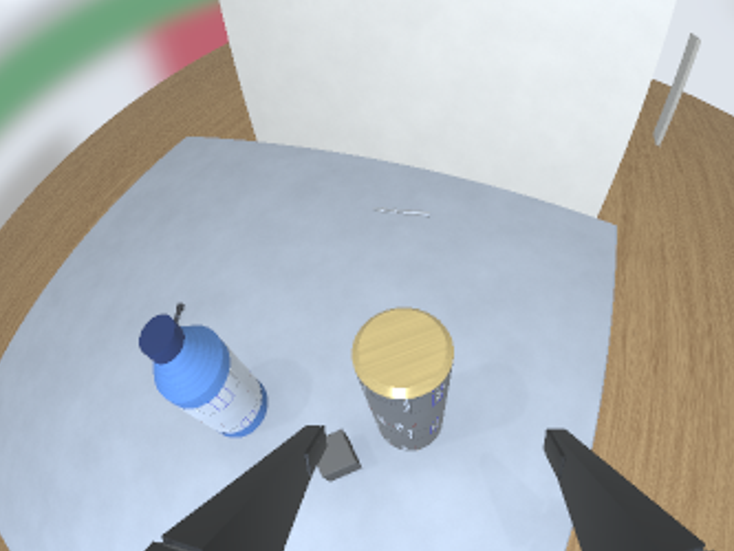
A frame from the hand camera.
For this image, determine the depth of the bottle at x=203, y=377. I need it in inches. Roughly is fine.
9in
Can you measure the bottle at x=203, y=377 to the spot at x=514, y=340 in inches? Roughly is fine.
10in
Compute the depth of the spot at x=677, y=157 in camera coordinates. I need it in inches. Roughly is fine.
75in
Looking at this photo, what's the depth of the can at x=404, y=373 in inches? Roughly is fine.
7in
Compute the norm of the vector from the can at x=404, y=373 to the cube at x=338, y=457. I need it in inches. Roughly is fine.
5in
